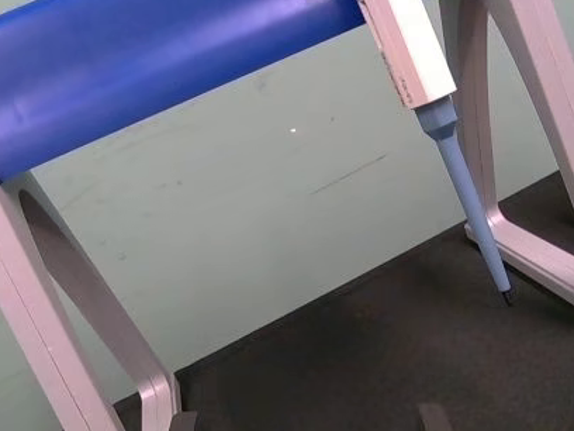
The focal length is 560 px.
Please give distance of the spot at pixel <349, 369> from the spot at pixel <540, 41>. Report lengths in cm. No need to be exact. 21 cm
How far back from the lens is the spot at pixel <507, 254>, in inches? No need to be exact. 14 in
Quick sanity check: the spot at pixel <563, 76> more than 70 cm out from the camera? no
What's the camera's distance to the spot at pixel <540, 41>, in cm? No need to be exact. 27 cm
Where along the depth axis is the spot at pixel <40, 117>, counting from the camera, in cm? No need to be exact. 26 cm
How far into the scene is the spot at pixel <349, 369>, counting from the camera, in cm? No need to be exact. 35 cm
